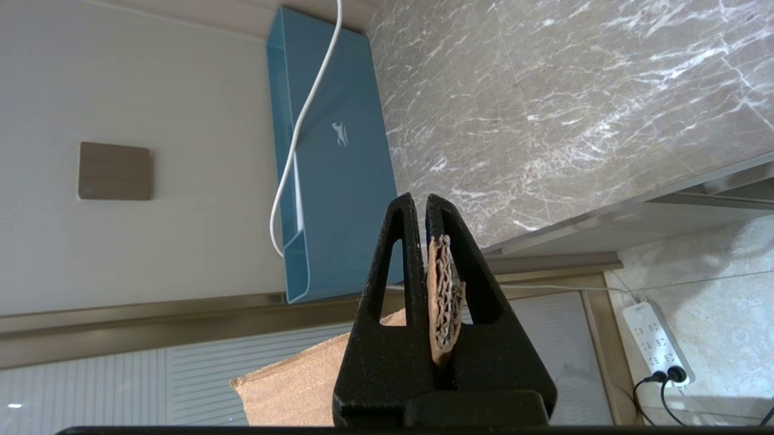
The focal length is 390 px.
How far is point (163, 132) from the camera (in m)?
0.71
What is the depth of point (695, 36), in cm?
32.8
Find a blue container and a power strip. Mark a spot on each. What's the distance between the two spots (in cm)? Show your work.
Blue container: pixel (338, 151), depth ≈ 69.4 cm
Power strip: pixel (656, 338), depth ≈ 113.5 cm
Offset in the image plane ≈ 99.7 cm
Depth offset = 113.5 - 69.4 = 44.1 cm
Straight-line distance = √(offset in the image plane² + depth offset²) = √(99.7² + 44.1²) = 109.0 cm
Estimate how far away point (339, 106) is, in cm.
73.2
